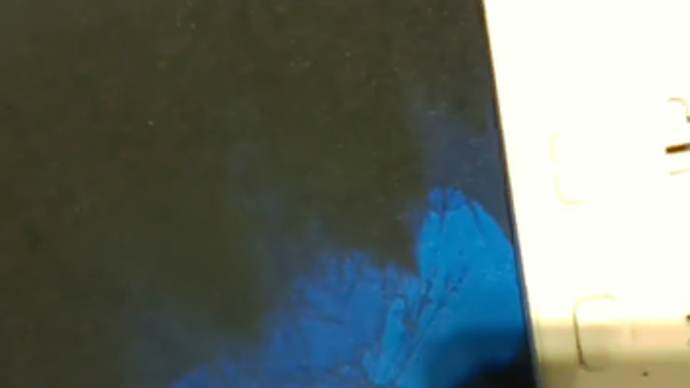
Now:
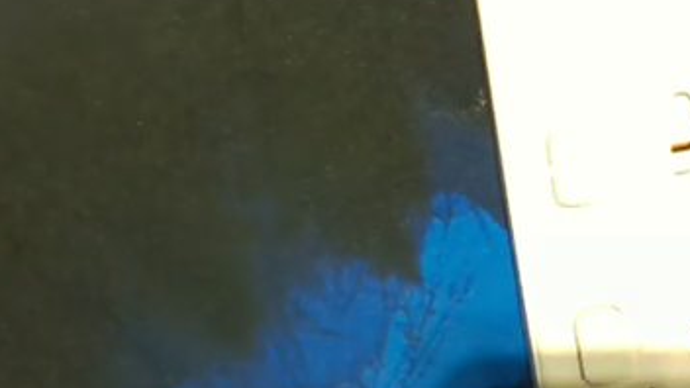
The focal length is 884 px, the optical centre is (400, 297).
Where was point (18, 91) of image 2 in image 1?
[35, 91]
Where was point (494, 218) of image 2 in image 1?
[490, 212]
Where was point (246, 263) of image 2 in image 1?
[252, 255]
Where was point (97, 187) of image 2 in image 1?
[110, 182]
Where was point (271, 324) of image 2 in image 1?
[277, 312]
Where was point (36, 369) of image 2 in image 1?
[53, 355]
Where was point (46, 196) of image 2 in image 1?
[62, 192]
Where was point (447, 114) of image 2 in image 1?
[443, 114]
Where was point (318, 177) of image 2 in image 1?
[321, 173]
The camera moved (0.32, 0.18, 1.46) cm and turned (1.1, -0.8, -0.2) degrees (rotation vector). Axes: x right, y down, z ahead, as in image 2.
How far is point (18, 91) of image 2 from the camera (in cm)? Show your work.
Same point in image 1: (35, 91)
Lens distortion: small
Without the rotation = (35, 91) rotated by (-1.1, 0.8, 0.2) degrees = (52, 109)
Disparity in x = 52 − 18 = 34 px
Pixels from centre = 52 − 400 = -348 px
Depth = (focal length × move right − pixels from centre × move ahead) ÷ disparity = (884 × 0.32 − (-348) × 1.46) ÷ 34 = (282.88 − (-508.08)) ÷ 34 = 790.96 ÷ 34 = 23.3 cm
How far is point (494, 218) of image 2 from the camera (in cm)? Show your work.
Same point in image 1: (490, 212)
Lens distortion: small
Without the rotation = (490, 212) rotated by (-1.1, 0.8, 0.2) degrees = (503, 229)
Disparity in y = 229 − 218 = 11 px
Pixels from centre = 229 − 297 = -68 px
Depth = (focal length × move down − pixels from centre × move ahead) ÷ disparity = (884 × 0.18 − (-68) × 1.46) ÷ 11 = (159.12 − (-99.28)) ÷ 11 = 258.4 ÷ 11 = 23.5 cm
